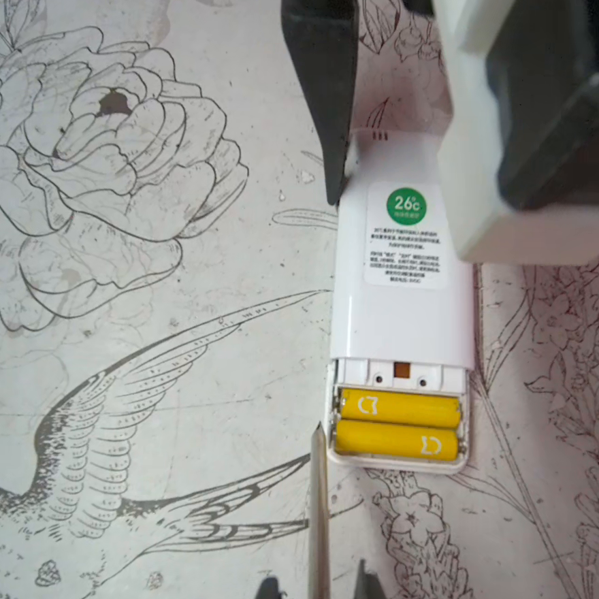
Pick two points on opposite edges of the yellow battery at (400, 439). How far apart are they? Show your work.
Real size ~ 4.3 cm
Opposite edges: (336, 435), (457, 444)
Size in the image = sqrt((457 - 336)**2 + (444 - 435)**2) = 121 px
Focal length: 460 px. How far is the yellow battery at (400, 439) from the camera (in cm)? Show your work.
Distance = focal length * real size / size in the image = 460 * 4.3 / 121 = 16.3 cm
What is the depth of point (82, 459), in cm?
17.3
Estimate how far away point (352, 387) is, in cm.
16.7
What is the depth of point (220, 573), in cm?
16.4
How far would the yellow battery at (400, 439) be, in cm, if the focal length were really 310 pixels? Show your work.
Distance = focal length * real size / size in the image = 310 * 4.3 / 121 = 11.0 cm
